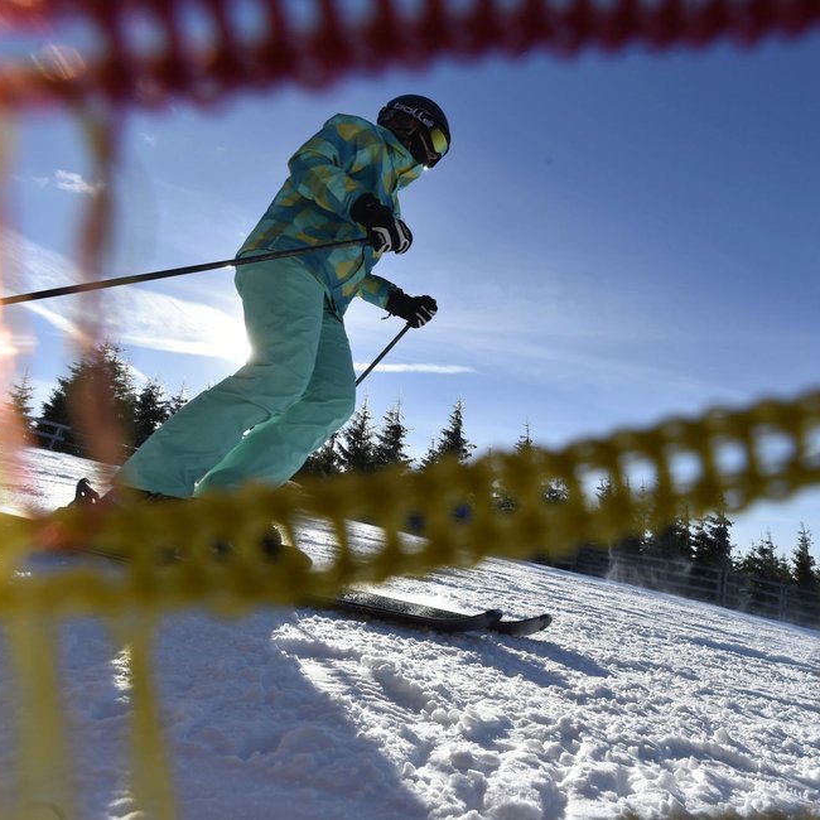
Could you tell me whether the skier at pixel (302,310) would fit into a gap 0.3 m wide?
No

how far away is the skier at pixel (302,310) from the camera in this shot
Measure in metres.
2.11 m

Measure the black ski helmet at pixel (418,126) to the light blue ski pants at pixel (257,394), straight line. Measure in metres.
0.95 m

